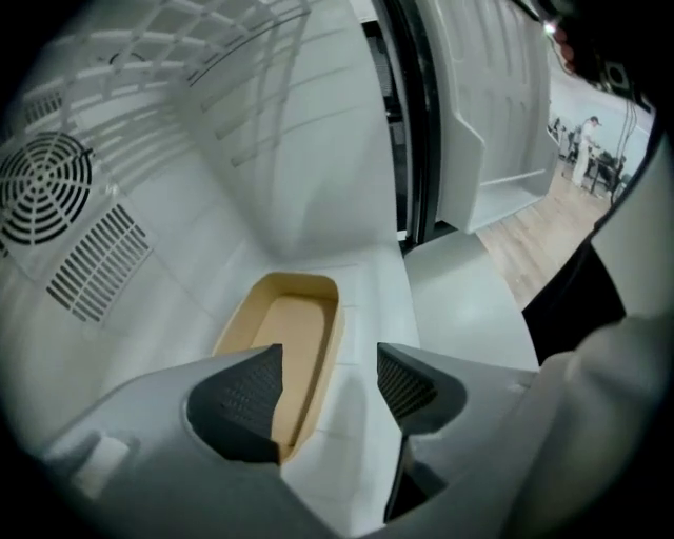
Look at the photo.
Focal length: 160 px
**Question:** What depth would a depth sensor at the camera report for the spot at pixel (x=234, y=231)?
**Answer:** 19 cm

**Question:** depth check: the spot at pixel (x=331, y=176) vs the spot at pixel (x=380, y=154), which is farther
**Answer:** the spot at pixel (x=331, y=176)

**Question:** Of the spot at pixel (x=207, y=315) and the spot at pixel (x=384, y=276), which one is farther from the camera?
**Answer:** the spot at pixel (x=384, y=276)

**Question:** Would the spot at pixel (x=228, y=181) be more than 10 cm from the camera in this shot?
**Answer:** yep

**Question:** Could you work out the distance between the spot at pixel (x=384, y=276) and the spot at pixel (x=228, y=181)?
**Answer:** 24 cm

